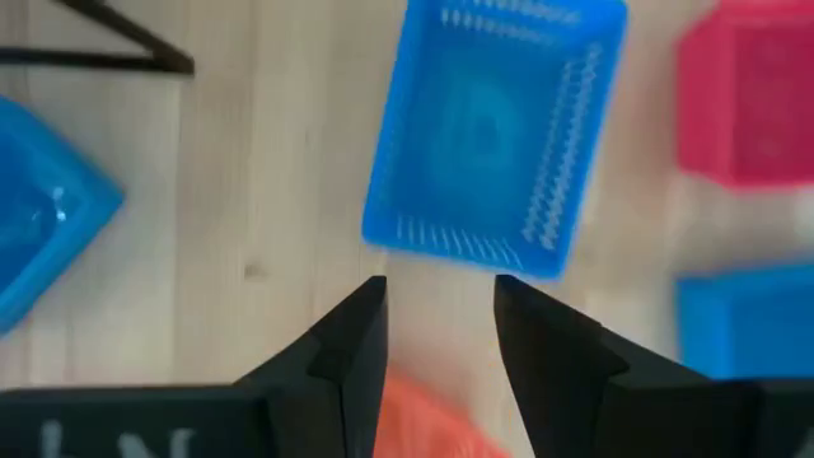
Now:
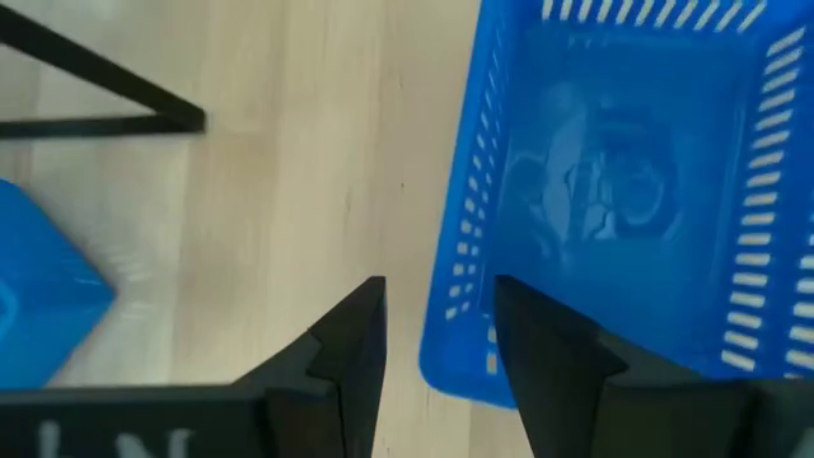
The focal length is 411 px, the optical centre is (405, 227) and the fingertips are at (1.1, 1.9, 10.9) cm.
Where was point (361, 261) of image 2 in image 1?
[319, 179]
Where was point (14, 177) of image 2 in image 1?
[13, 98]
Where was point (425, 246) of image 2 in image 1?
[361, 170]
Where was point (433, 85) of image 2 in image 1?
[367, 60]
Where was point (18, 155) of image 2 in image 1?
[15, 79]
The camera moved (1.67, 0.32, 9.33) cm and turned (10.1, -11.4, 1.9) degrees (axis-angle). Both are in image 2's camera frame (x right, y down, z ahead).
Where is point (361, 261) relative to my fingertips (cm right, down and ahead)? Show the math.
Same point in image 1: (319, 179)
Lens distortion: small
With the camera's turn undone = (319, 179) rotated by (-10.1, 11.4, -1.9) degrees = (402, 254)
Shift in x = 402 - 361 = 41 px
Pixels from centre = 402 - 405 = -3 px
Depth = (focal length × move right - pixels from centre × move ahead) / shift = (411 × 1.67 - (-3) × 9.33) / 41 = (686.37 - (-27.99)) / 41 = 714.36 / 41 = 17.4 cm
Right of the camera = (x - centre x) × depth / focal length = (361 - 405) × 17.4 / 411 = -1.9 cm
Down from the camera = (y - centre y) × depth / focal length = (261 - 227) × 17.4 / 411 = 1.4 cm
Offset = (right, down, depth) - fingertips = (-1.9, 1.4, 17.4) - (1.1, 1.9, 10.9) = (-3.0, -0.5, 6.5) cm
If I closed now, would that point be between the fingertips? no
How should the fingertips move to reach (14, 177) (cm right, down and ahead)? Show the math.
Same point in image 1: (13, 98)
Lens distortion: small
With the camera's turn undone = (13, 98) rotated by (-10.1, 11.4, -1.9) degrees = (153, 196)
Shift in x = 153 - 14 = 139 px
Pixels from centre = 153 - 405 = -252 px
Depth = (focal length × move right - pixels from centre × move ahead) / shift = (411 × 1.67 - (-252) × 9.33) / 139 = (686.37 - (-2351.16)) / 139 = 3037.53 / 139 = 21.9 cm
Right of the camera ≈ -21.1 cm
Down from the camera ≈ -2.7 cm
Offset = (right, down, depth) - fingertips = (-21.1, -2.7, 21.9) - (1.1, 1.9, 10.9) = (-22.2, -4.6, 11.0) cm
If I closed now, would that point be between the fingertips? no
